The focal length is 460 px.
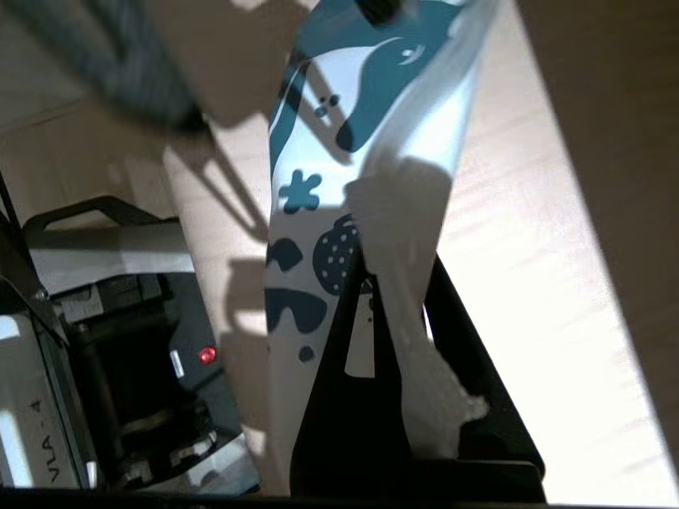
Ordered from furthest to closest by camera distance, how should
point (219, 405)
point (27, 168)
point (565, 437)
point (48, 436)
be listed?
point (27, 168) → point (219, 405) → point (48, 436) → point (565, 437)

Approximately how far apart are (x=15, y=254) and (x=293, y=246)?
383 millimetres

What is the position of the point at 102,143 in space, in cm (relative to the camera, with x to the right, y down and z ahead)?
(-54.7, -25.8, 106.5)

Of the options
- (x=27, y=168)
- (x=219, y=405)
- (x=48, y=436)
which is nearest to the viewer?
(x=48, y=436)

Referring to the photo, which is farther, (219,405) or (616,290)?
(219,405)

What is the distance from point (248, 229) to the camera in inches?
9.28

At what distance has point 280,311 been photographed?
125mm

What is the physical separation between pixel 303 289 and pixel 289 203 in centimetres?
2.7

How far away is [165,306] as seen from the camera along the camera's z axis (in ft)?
2.700

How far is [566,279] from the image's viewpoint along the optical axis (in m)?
0.229

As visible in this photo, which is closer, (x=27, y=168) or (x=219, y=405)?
(x=219, y=405)

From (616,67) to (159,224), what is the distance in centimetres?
71.3

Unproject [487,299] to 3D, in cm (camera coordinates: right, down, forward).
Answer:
(7.5, 2.3, 22.8)

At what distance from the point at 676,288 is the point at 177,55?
0.949 feet

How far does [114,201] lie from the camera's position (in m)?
0.815

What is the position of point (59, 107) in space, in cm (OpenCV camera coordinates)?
(-65.4, -34.3, 107.6)

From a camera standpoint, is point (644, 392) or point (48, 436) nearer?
point (644, 392)

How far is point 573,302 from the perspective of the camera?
227 mm

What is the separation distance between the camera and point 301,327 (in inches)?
4.81

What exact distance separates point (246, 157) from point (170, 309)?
65.0 cm

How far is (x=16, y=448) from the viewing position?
1.086 ft

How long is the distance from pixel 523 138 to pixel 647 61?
8.6 centimetres

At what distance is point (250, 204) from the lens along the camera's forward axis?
23.7cm
